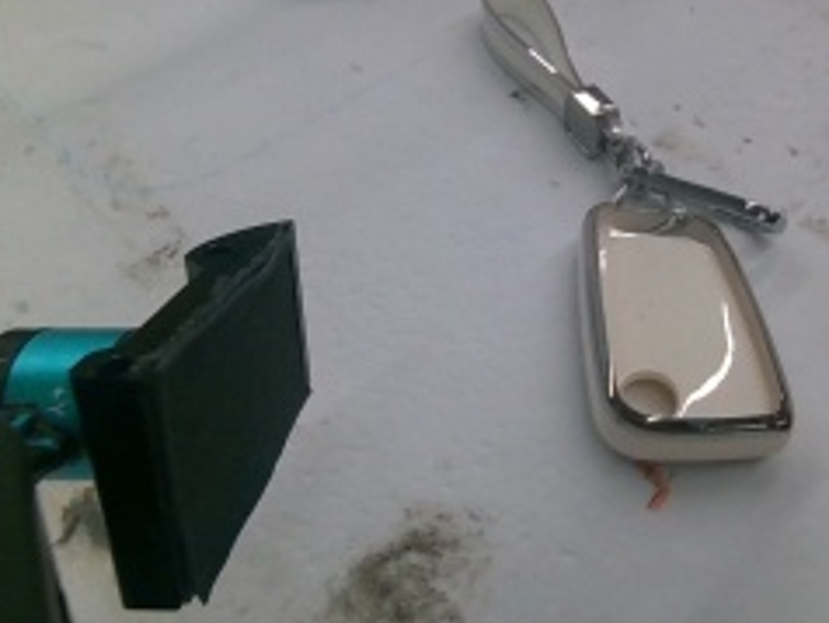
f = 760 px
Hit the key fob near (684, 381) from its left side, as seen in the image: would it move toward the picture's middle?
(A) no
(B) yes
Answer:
(A)
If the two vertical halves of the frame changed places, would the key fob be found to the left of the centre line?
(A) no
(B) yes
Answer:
(B)
